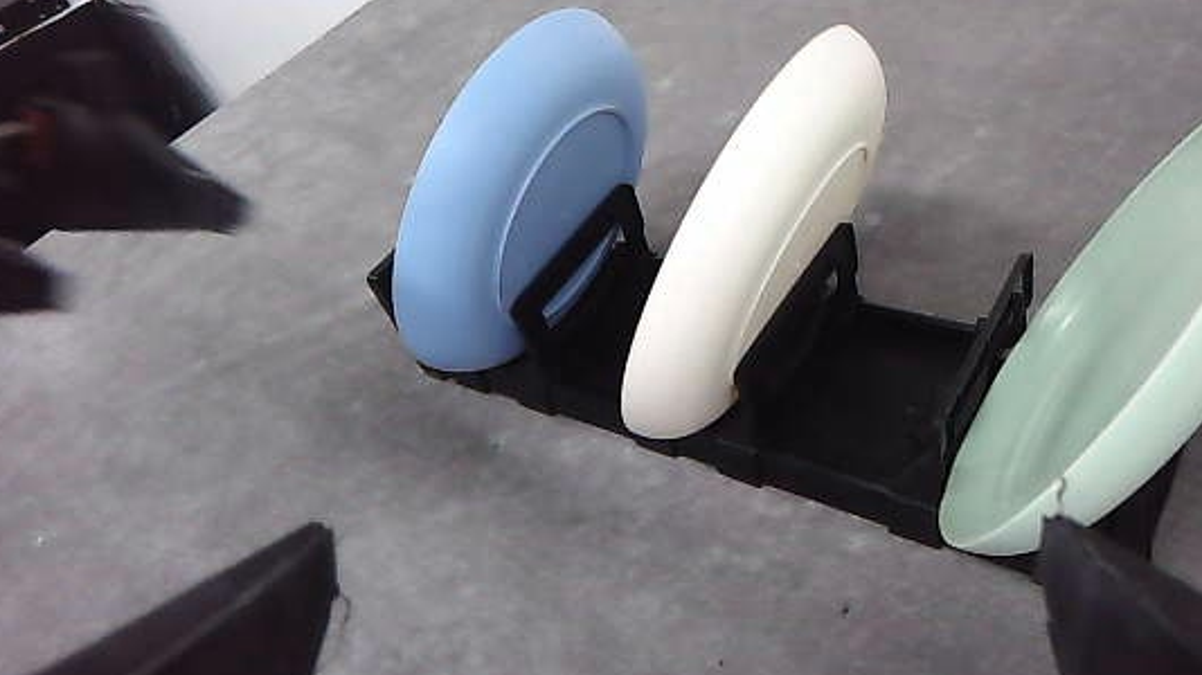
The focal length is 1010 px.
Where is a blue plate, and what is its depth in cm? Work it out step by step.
Position in the image: (541, 133)
Edge pixels: (407, 347), (616, 32)
Span in the image = sqrt((616 - 407)^2 + (347 - 32)^2) = 378 px
Real span: about 18.4 cm
Depth = focal length * real span / span in the image = 1010 * 18.4 / 378 = 49.2 cm
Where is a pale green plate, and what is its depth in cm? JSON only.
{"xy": [1155, 307], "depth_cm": 40.4}
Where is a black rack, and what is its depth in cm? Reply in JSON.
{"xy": [860, 392], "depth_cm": 49.8}
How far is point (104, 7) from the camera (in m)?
1.592
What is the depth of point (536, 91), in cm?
45.4
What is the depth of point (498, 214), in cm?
45.5
